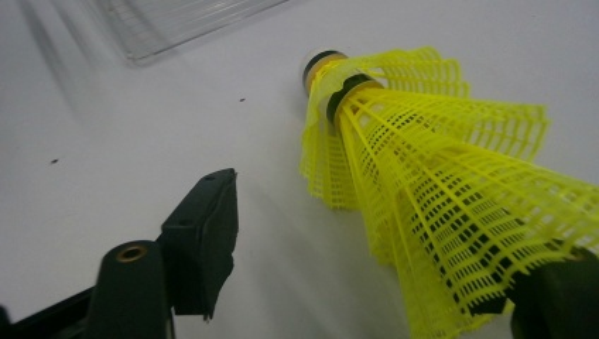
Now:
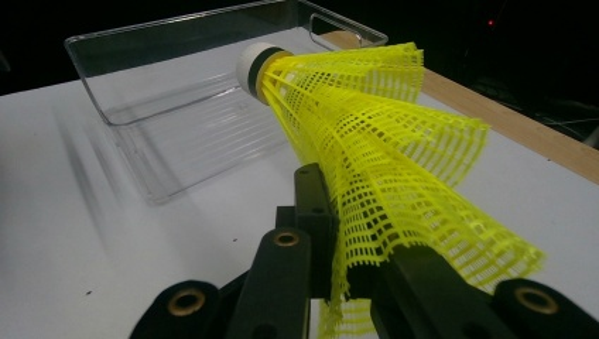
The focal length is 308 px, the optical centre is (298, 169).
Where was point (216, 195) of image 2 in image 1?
[215, 52]
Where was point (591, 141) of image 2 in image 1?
out of view
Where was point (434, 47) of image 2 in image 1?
out of view
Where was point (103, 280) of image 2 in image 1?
[72, 148]
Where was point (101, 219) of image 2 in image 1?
[68, 83]
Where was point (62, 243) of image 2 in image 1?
[20, 110]
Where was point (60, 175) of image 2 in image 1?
[15, 39]
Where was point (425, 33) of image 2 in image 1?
out of view
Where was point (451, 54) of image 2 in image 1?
out of view
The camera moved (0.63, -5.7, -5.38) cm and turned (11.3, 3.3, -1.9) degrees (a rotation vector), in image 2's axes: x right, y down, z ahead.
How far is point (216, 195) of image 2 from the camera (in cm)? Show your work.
Same point in image 1: (215, 52)
Lens distortion: small
With the camera's turn undone = (215, 52) rotated by (-11.3, -3.3, 1.9) degrees = (203, 113)
Parallax in y = 113 - 195 = -82 px
Pixels from centre = 113 - 169 = -56 px
Depth = (focal length * move down - pixels from centre * move ahead) / parallax = (308 * (-5.7) - (-56) * (-5.38)) / (-82) = (-1755.6 - 301.28) / (-82) = -2056.88 / (-82) = 25.1 cm
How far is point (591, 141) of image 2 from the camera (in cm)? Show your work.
Same point in image 1: out of view, so can't triangulate
Estimated depth ~ 127.7 cm
